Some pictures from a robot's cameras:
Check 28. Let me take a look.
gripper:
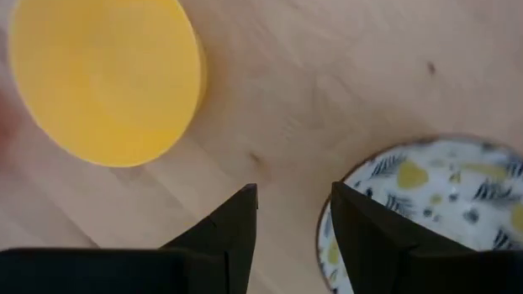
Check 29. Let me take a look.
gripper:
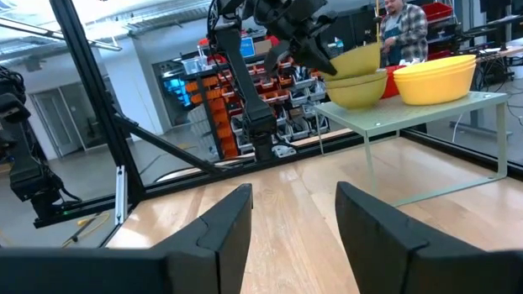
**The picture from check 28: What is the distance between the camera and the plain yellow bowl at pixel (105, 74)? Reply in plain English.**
That's 0.204 metres.

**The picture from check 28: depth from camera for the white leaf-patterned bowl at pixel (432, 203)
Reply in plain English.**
0.180 metres or so.

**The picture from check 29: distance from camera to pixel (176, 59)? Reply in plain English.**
It's 4.917 metres away.

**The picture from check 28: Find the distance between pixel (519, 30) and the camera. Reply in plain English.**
Somewhere near 0.163 metres.

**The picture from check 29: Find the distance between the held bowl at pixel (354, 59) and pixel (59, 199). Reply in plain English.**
Around 0.828 metres.

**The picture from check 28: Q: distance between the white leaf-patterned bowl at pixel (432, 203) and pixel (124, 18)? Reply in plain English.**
approx 0.246 metres

